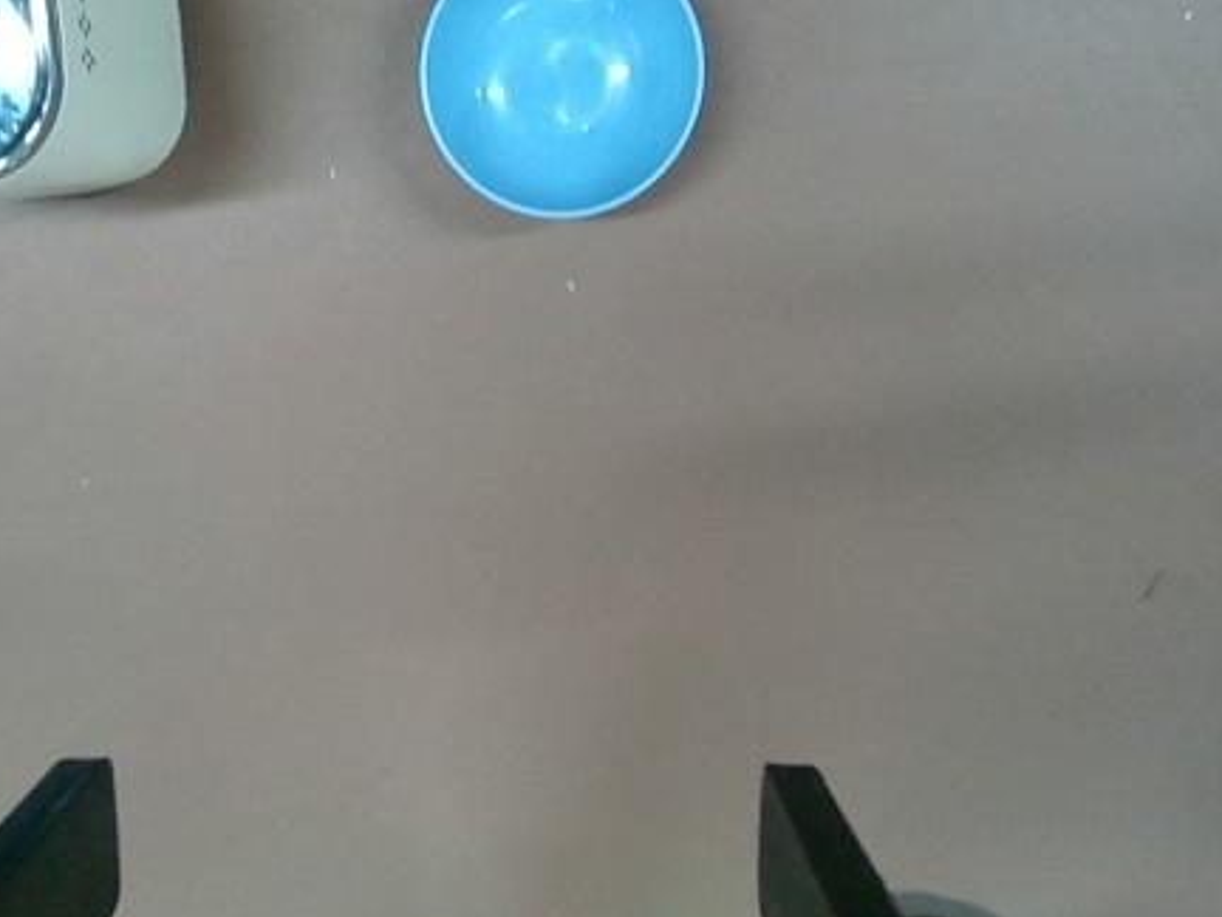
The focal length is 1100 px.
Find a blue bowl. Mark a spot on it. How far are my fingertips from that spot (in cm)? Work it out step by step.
Where the fingertips would meet: pixel (437, 831), depth ~ 16.4 cm
Blue bowl: pixel (564, 49), depth ~ 55.4 cm
Forward = object depth - fingertip depth = 55.4 - 16.4 = 39.0 cm
Right of the fingertips ~ 3.9 cm
Down from the fingertips ~ -24.8 cm
Total distance = sqrt(forward**2 + right**2 + down**2) = sqrt(39.0**2 + 3.9**2 + (-24.8)**2) = 46.4 cm
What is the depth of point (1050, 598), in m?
0.63
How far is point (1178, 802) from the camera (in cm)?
65.2
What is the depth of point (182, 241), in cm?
59.7
